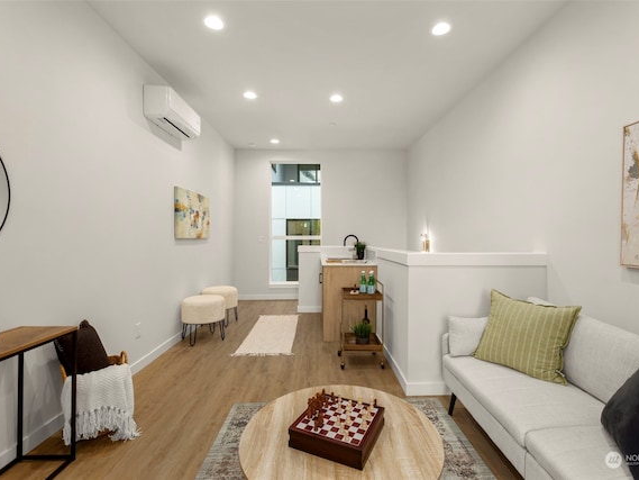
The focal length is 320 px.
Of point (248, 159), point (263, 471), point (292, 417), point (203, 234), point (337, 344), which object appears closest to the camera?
point (263, 471)

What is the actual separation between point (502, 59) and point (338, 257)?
11.8 ft

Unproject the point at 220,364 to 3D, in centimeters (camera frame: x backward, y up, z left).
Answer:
(-315, -122, 96)

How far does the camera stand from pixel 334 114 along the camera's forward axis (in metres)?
4.41

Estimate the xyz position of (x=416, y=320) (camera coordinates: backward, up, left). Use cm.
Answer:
(-242, -62, -74)

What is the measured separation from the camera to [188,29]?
103 inches

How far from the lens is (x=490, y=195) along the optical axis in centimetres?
319

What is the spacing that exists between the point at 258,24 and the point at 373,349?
2950mm

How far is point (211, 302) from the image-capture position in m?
3.71

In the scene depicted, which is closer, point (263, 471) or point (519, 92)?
point (263, 471)

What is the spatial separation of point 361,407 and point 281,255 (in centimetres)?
525

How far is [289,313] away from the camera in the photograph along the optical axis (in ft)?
17.0

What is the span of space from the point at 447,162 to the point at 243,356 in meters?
3.53

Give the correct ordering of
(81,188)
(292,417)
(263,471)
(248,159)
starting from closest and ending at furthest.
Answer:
(263,471) → (292,417) → (81,188) → (248,159)

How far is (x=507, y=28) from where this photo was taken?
2.53 m

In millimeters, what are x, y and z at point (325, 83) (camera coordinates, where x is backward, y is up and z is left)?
(-3527, 1731, -68)

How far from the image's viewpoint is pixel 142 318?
3.09 metres

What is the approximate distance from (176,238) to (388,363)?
2.73 metres

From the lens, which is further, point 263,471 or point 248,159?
point 248,159

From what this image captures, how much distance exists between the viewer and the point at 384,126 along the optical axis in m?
4.92

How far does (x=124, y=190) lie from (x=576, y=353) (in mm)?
3459

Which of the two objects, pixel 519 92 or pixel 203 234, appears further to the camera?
pixel 203 234

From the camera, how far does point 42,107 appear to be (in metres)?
2.02
